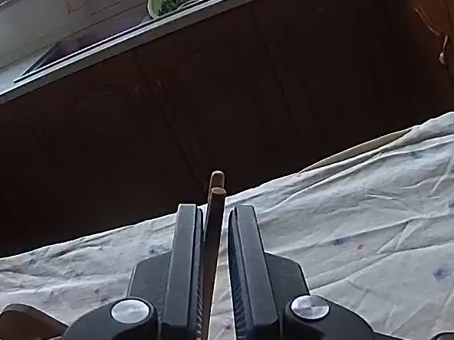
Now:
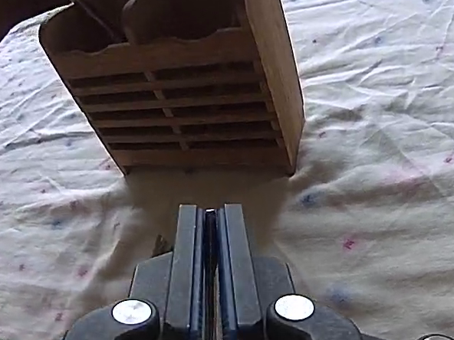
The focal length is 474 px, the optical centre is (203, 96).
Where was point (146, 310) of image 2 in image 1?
on the gripper
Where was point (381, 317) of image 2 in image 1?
out of view
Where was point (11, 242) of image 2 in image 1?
out of view
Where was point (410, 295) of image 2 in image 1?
out of view
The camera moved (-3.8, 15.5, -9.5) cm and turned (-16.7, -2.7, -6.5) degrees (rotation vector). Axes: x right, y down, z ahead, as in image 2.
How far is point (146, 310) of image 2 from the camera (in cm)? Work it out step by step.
Match in image 1: it moves with the camera, so can't triangulate
Depth by eye ≈ 7.5 cm
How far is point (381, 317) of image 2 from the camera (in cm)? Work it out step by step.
Match in image 1: out of view, so can't triangulate
Depth by eye ≈ 21.4 cm
